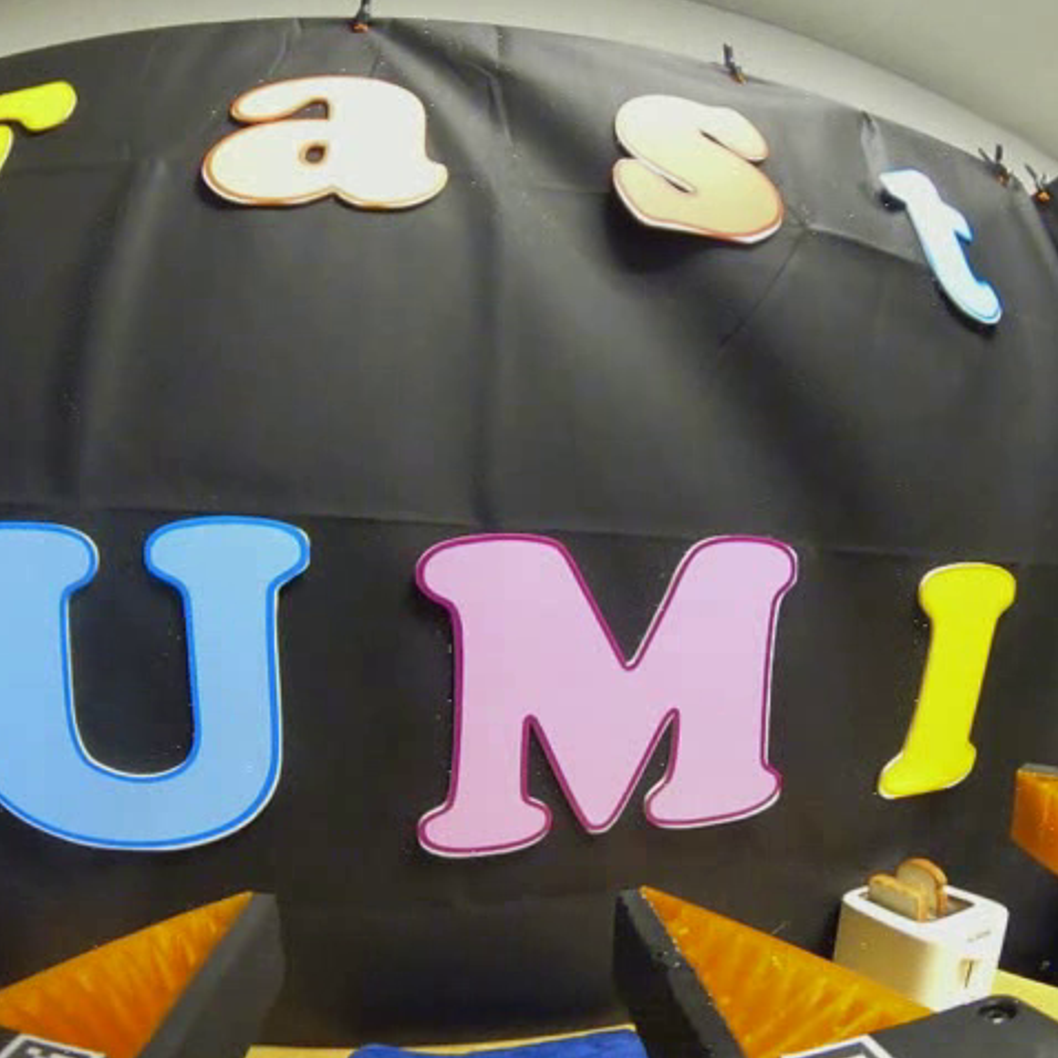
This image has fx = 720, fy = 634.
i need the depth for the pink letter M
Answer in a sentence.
The range from the camera to the pink letter M is 57.8 cm.
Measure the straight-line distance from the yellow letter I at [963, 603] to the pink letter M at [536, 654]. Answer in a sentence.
Between the yellow letter I at [963, 603] and the pink letter M at [536, 654], the distance is 49.9 cm.
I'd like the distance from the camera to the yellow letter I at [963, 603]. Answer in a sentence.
The range from the camera to the yellow letter I at [963, 603] is 63.8 cm.
